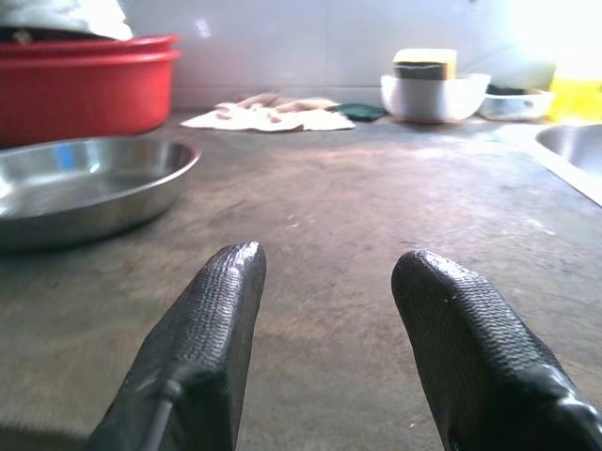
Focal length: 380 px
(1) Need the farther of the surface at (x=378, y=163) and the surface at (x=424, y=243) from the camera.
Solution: The surface at (x=378, y=163).
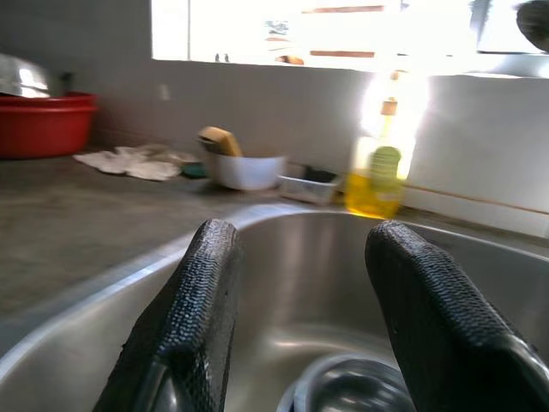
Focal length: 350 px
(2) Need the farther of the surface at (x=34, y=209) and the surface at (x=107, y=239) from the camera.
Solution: The surface at (x=34, y=209).
